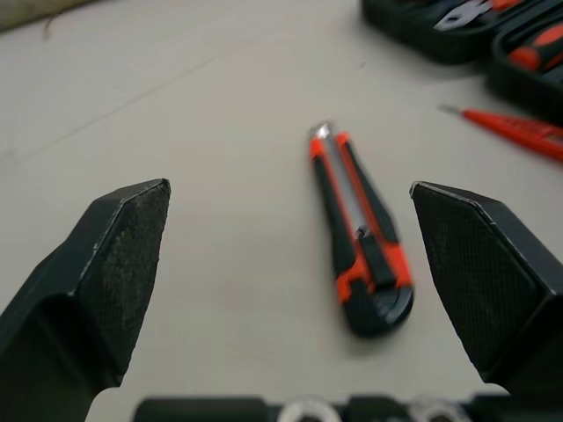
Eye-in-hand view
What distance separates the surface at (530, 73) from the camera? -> about 24.7 cm
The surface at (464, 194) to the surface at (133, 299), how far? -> about 7.6 cm
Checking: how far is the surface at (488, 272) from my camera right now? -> about 6.7 cm
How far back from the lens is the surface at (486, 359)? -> about 6.7 cm
